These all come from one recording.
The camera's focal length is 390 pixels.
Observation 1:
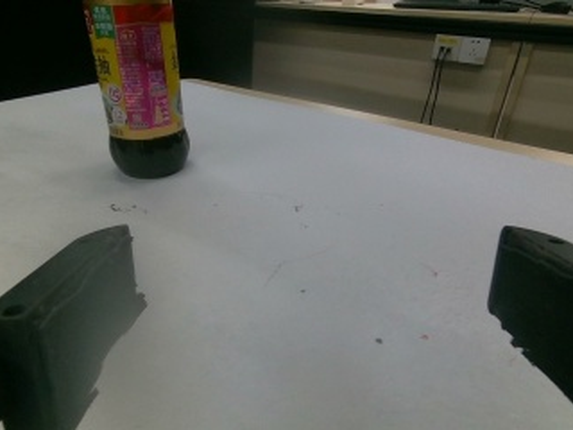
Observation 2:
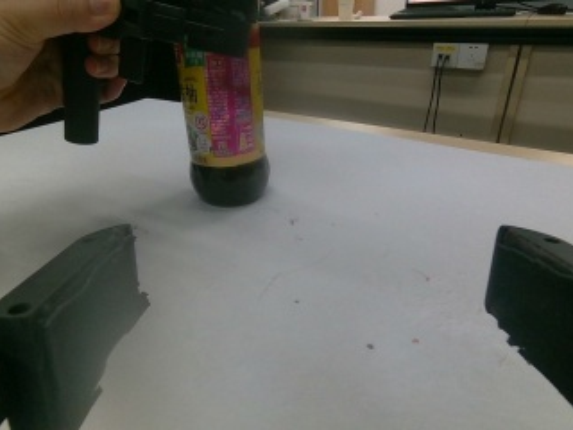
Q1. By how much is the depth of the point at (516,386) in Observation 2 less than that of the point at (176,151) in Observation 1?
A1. 15.0 centimetres

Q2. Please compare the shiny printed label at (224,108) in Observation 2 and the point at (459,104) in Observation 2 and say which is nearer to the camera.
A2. the shiny printed label at (224,108) in Observation 2

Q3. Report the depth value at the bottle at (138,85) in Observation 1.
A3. 28.1 centimetres

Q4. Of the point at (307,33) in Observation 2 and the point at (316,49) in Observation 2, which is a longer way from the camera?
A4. the point at (316,49) in Observation 2

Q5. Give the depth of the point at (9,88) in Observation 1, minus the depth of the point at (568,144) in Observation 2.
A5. -39.2 centimetres

